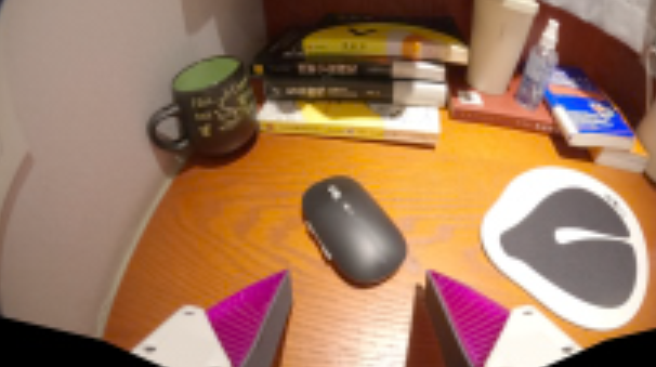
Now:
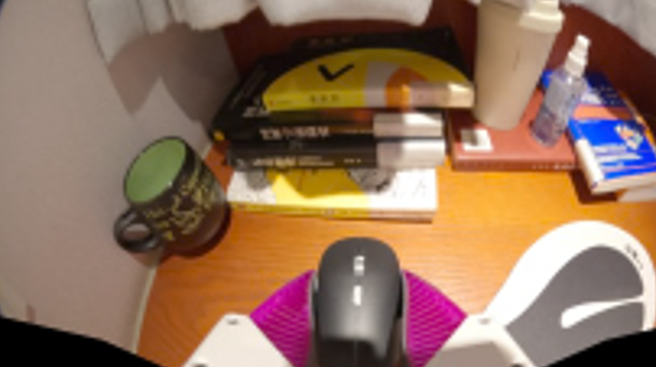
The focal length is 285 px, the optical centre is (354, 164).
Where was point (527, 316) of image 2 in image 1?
[521, 228]
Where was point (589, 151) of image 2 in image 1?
[564, 113]
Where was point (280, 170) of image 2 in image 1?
[309, 100]
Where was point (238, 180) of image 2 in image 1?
[269, 106]
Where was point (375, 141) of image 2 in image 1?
[391, 80]
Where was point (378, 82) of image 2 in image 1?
[397, 38]
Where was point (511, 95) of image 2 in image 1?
[498, 64]
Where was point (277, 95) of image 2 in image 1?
[315, 41]
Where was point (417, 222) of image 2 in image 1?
[423, 147]
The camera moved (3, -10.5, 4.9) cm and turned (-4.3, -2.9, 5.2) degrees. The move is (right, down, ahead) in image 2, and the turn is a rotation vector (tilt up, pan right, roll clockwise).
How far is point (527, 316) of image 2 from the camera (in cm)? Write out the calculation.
Same point in image 1: (521, 228)
Lens distortion: too large to triangulate
Depth by eye ≈ 18.5 cm
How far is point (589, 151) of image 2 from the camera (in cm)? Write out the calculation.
Same point in image 1: (564, 113)
Lens distortion: too large to triangulate
Depth by eye ≈ 23.9 cm
